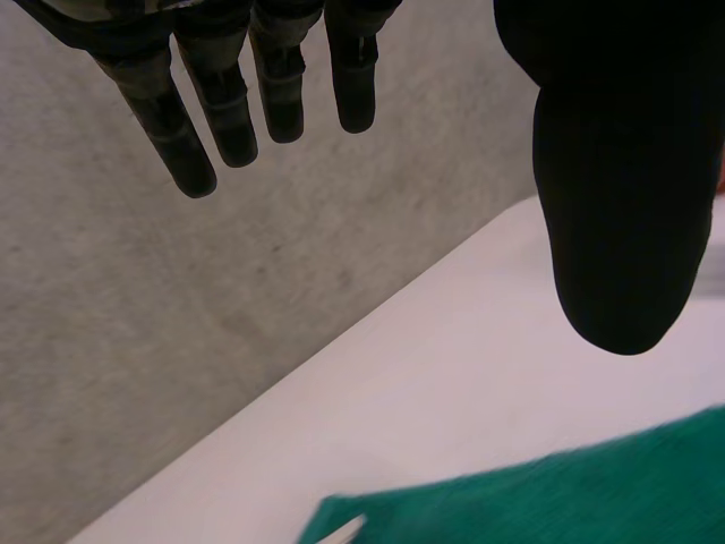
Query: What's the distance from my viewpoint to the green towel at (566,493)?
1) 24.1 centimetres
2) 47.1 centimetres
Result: 1
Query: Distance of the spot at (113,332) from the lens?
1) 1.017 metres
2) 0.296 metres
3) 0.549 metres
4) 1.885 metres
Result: 3
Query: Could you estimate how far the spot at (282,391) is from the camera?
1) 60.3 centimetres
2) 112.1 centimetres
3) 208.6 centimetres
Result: 1
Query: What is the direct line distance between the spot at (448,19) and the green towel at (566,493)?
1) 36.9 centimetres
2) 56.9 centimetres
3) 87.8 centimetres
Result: 3
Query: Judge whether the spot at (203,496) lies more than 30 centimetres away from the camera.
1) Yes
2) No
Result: 1
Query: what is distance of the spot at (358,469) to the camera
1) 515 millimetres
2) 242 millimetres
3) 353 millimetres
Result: 3
